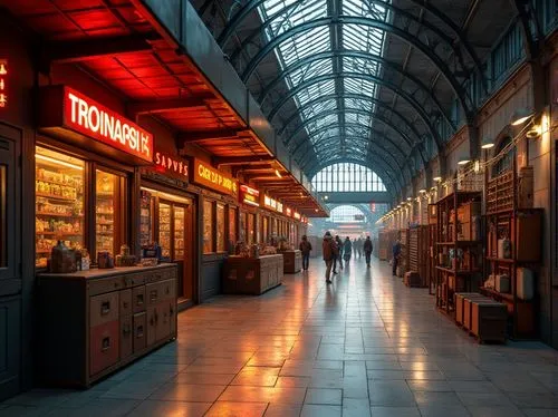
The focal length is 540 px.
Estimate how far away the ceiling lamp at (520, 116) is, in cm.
733.6
